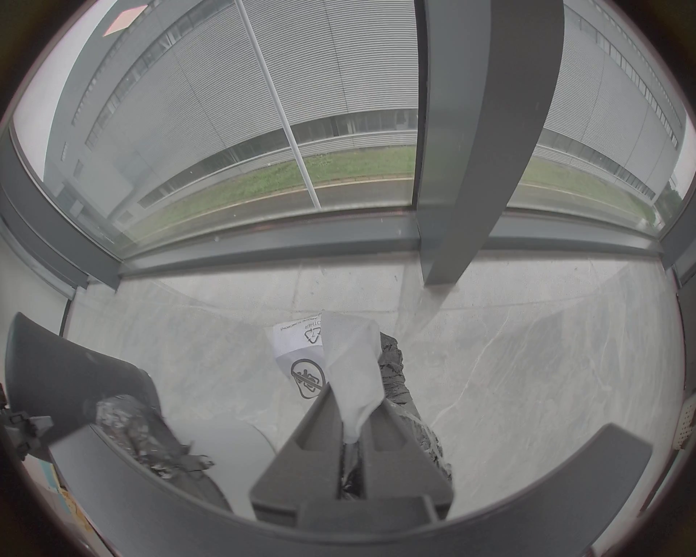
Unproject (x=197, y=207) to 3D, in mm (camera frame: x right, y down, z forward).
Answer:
(-393, -187, 391)

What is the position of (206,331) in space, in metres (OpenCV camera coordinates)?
(-0.349, 0.127, 0.389)

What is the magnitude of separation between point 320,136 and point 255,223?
0.27m

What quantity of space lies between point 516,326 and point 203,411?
0.67 m

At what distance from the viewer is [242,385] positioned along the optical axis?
0.32m

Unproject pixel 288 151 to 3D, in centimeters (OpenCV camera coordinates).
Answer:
(-10.5, -22.7, 28.6)

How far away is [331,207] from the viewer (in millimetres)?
399

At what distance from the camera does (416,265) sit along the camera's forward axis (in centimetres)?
36.9

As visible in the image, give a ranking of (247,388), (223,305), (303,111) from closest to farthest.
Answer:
(303,111) < (247,388) < (223,305)

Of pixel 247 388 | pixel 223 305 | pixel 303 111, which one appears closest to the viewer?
pixel 303 111

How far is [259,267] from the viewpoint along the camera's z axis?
0.44 m

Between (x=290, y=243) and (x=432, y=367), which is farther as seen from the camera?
(x=290, y=243)

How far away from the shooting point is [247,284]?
1.398ft

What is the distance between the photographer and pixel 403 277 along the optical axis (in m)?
0.36

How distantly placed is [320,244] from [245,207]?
0.22 meters

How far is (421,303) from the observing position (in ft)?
1.10

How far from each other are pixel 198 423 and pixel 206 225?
51.0 centimetres

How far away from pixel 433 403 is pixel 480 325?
0.16 metres

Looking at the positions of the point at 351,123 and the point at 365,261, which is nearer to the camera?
the point at 351,123

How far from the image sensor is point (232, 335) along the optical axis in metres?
0.37

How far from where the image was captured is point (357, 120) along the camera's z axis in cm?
23.7

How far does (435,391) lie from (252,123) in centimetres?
53.2
